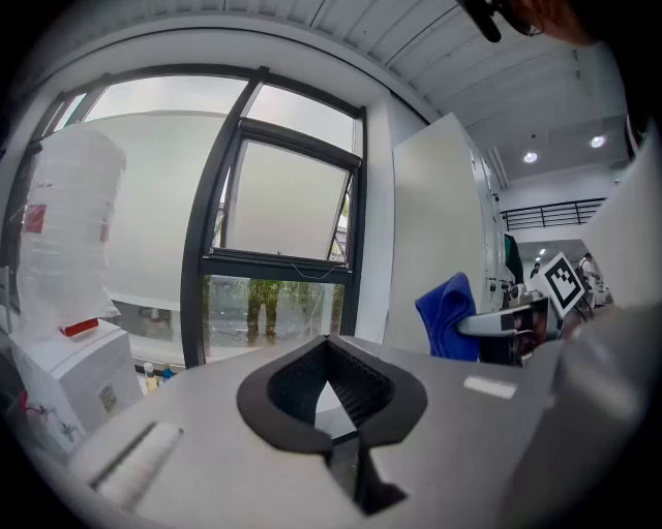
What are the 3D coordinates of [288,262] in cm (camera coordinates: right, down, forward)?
(-21.9, 0.0, 81.1)

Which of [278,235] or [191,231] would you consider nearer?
[191,231]

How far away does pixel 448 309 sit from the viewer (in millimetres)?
158

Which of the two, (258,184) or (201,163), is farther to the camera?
(258,184)

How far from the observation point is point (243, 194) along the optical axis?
884 mm

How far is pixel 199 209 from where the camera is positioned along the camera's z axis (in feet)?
1.907

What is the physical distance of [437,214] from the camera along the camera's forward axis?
1.889 feet

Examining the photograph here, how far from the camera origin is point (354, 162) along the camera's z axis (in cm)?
101.5

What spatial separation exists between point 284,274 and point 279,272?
3.0 centimetres

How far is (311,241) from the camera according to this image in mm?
1149

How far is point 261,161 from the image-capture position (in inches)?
34.20

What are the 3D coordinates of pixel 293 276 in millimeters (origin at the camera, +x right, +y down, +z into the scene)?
(-197, 74, 838)

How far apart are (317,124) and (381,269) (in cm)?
123.1

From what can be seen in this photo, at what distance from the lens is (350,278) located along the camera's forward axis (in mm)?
1007

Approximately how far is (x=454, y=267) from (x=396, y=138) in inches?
33.71

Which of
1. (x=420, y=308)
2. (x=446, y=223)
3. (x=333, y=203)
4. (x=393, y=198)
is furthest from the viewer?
(x=333, y=203)

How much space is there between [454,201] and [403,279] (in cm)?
40.7
